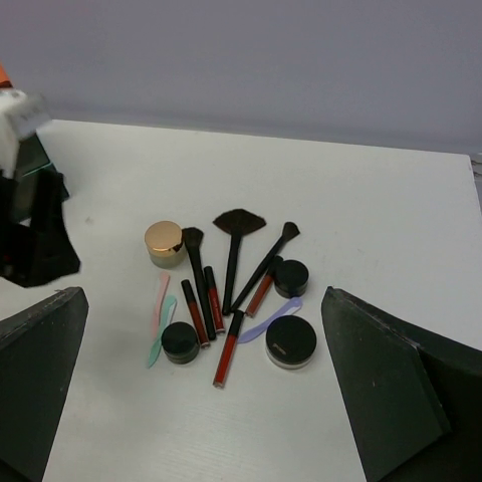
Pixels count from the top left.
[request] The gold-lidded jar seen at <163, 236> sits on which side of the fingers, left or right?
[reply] left
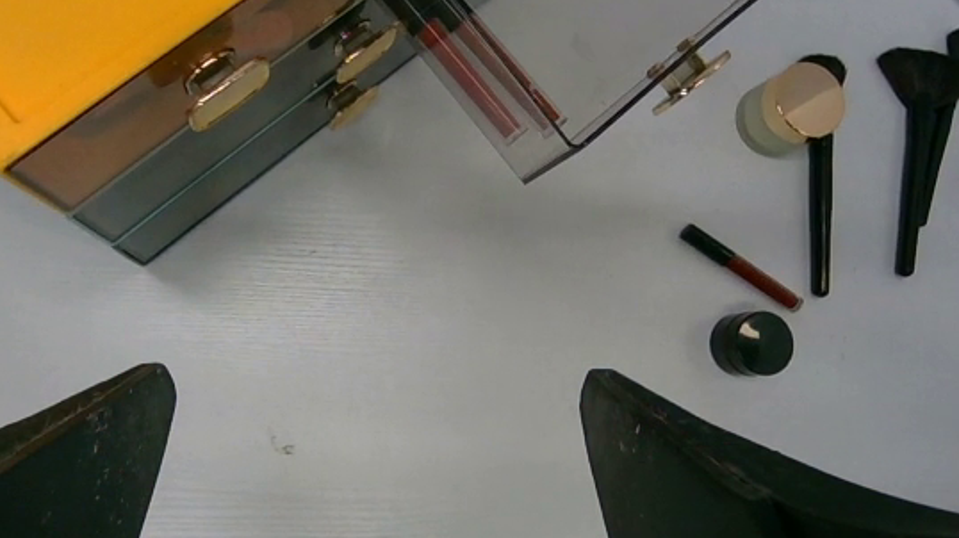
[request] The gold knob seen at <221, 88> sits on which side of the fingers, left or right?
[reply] left
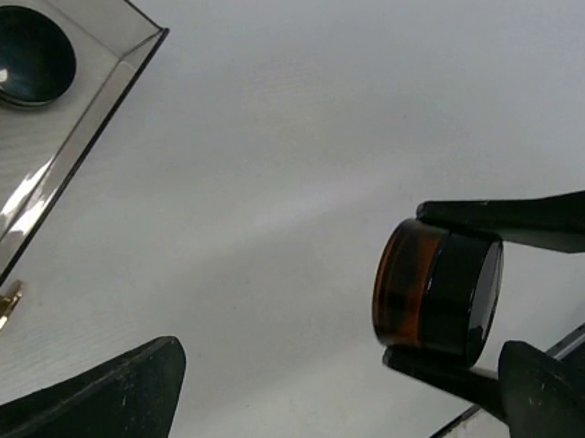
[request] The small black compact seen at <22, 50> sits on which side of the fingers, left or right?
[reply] left
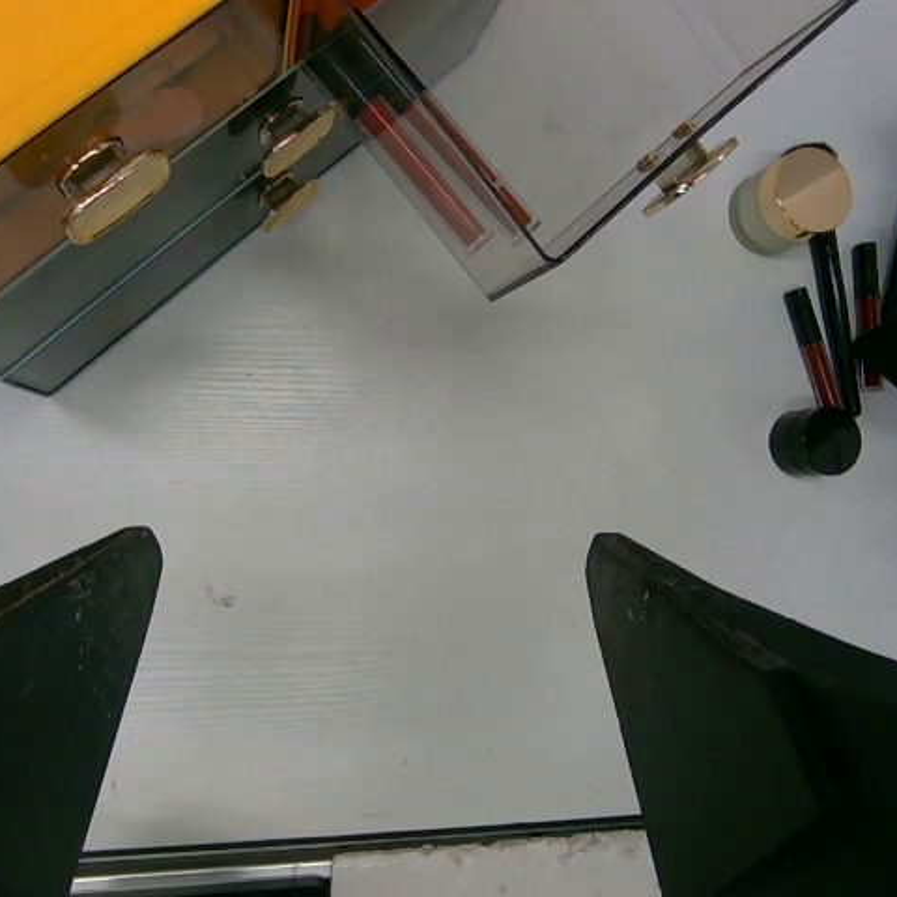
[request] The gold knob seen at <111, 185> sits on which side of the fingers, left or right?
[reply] left
